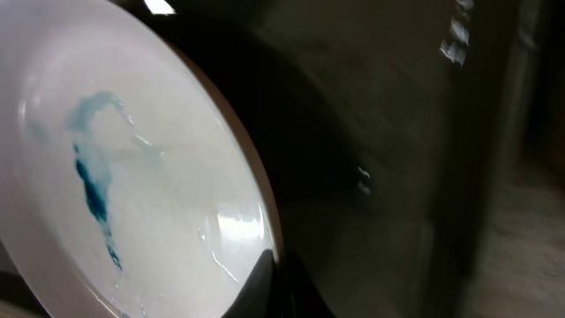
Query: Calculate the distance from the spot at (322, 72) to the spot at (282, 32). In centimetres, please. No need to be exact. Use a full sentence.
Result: A straight line from the spot at (322, 72) to the spot at (282, 32) would be 2 centimetres long.
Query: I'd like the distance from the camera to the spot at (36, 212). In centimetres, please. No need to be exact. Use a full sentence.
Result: The spot at (36, 212) sits 15 centimetres from the camera.
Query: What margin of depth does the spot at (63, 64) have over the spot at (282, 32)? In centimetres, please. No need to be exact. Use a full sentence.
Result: Measured from the camera, the spot at (63, 64) sits behind the spot at (282, 32) by 2 centimetres.
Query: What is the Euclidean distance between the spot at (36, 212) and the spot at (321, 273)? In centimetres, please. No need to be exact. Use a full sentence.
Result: Taking depth into account, the spot at (36, 212) and the spot at (321, 273) are 15 centimetres apart.
